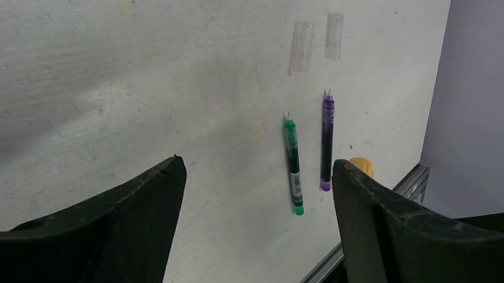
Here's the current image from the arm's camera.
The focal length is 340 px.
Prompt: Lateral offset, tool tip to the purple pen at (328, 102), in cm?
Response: Just about 6.2 cm right.

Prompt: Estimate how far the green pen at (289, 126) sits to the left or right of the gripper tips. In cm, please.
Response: 2.3 cm right to line up with the green pen at (289, 126).

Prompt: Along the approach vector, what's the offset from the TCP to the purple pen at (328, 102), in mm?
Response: About 148 mm.

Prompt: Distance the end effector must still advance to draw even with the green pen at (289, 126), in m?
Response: Roughly 0.106 m ahead of the tips.

